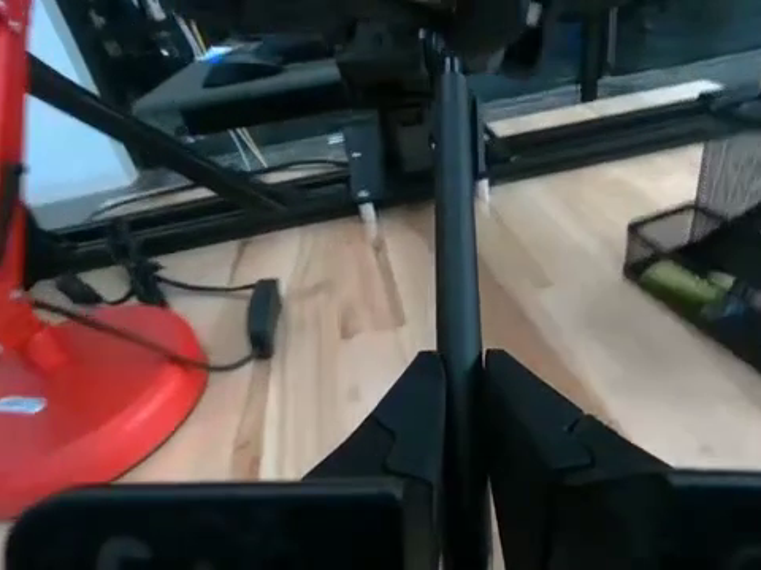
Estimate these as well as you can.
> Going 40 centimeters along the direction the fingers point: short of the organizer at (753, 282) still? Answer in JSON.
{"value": false}
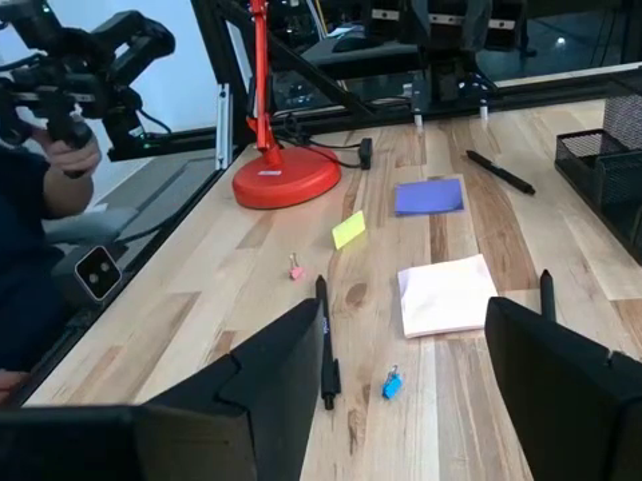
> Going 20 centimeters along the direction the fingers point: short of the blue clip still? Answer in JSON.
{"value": false}
